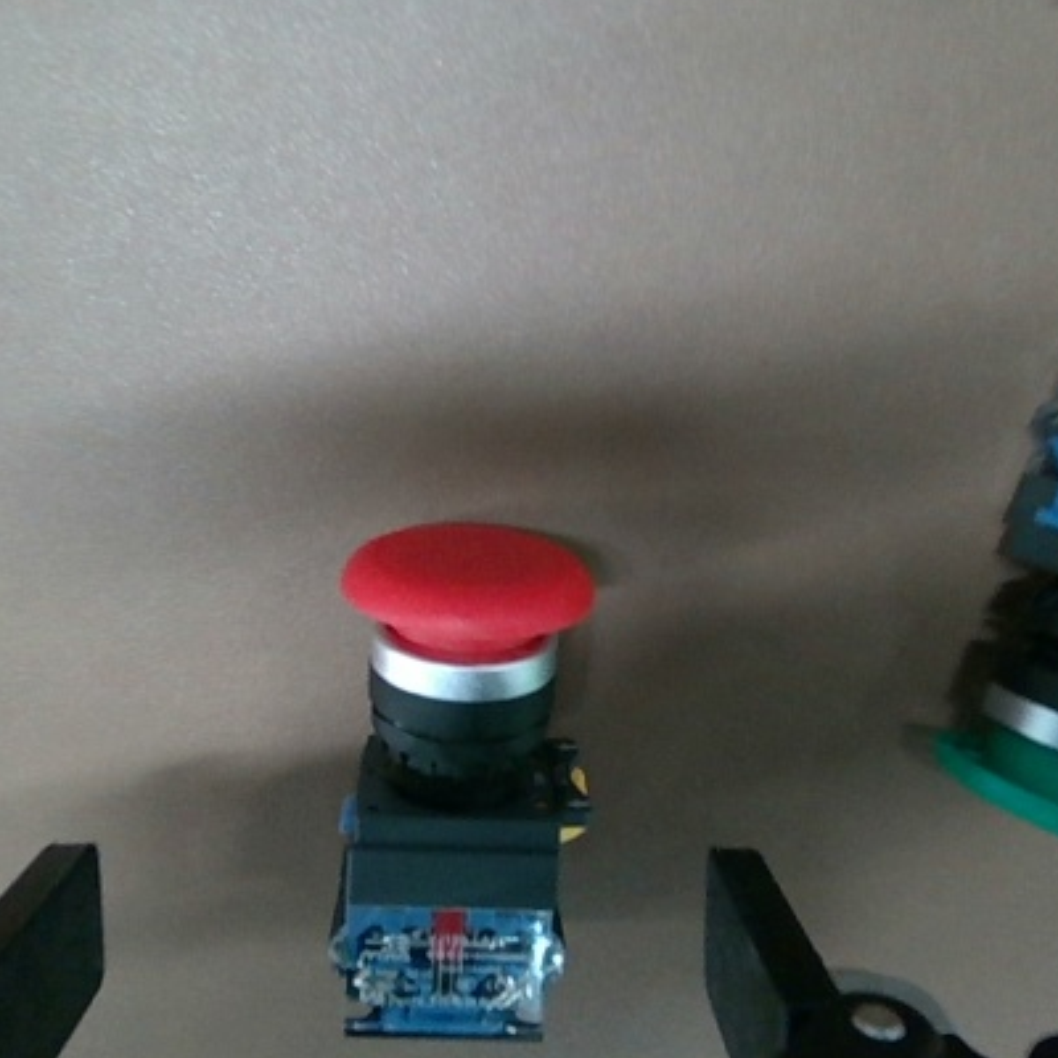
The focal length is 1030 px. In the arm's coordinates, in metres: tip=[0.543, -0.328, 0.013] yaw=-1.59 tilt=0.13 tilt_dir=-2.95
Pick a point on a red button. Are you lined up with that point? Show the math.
Red button: at (458, 765)
Where the gripper would land: (406, 869)
Offset right in the image ~ 0.009 m
Offset up in the image ~ 0.021 m
Image right, in the arm's axes = (cos(yaw), sin(yaw)) = (cos(-1.59), sin(-1.59)) = (-0.019, -1.000)
Image up, in the arm's axes = (-sin(yaw), cos(yaw)) = (1.000, -0.019)
Move = offset right * image right + offset up * image up = 0.009 * (-0.019, -1.000) + 0.021 * (1.000, -0.019) = (0.021, -0.009) m
Goal = tip + move = (0.543, -0.328) + (0.021, -0.009) = (0.564, -0.337) m
Length of the move = sqrt(0.021**2 + (-0.009)**2) = 0.023 m
Lined up (within 0.02 m)? 0.023 >= 0.02, so no
